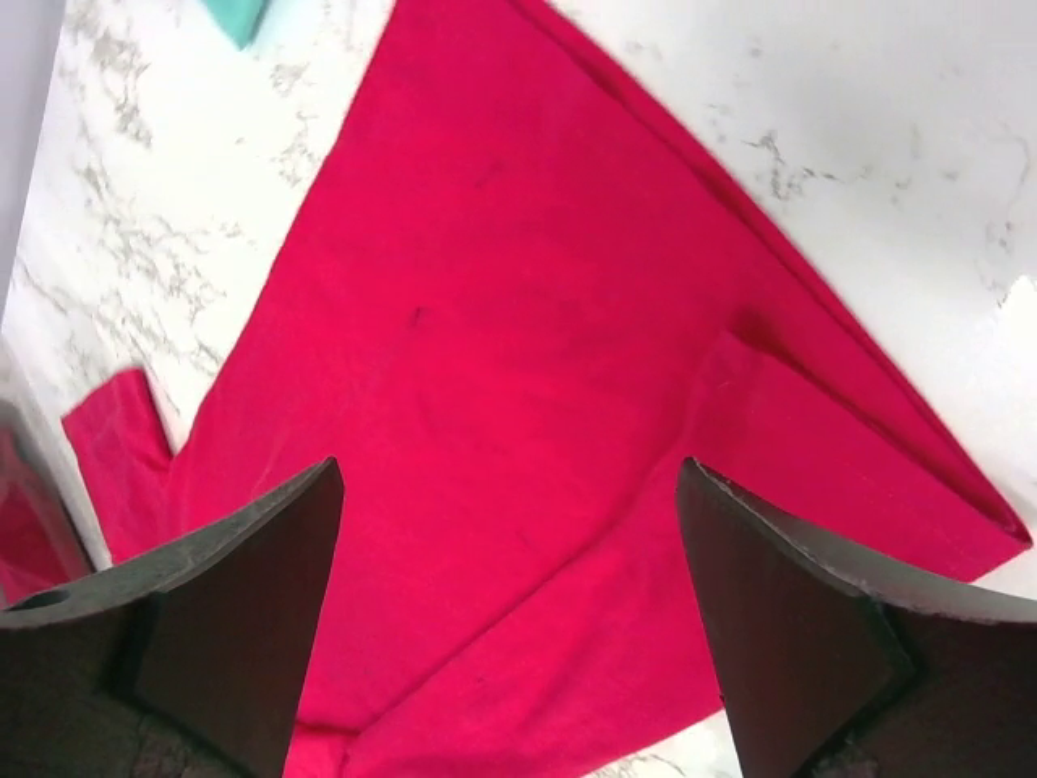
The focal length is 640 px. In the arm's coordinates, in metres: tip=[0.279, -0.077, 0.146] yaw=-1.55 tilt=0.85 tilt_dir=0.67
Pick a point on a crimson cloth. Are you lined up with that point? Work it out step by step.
Crimson cloth: pixel (527, 307)
Where the gripper would land if lowered straight down: (697, 381)
Error right in the picture ≈ -0.081 m
Error up in the picture ≈ 0.027 m
Picture right, in the arm's axes = (cos(yaw), sin(yaw)) = (cos(-1.55), sin(-1.55)) = (0.021, -1.000)
Picture up, in the arm's axes = (-sin(yaw), cos(yaw)) = (1.000, 0.021)
Move = error right · picture right + error up · picture up = -0.081 · (0.021, -1.000) + 0.027 · (1.000, 0.021) = (0.025, 0.082) m
New position = tip + move = (0.279, -0.077) + (0.025, 0.082) = (0.304, 0.005) m
Distance to move = √(0.025² + 0.082²) = 0.086 m
Lined up (within 0.02 m)? 0.086 ≥ 0.02, so no
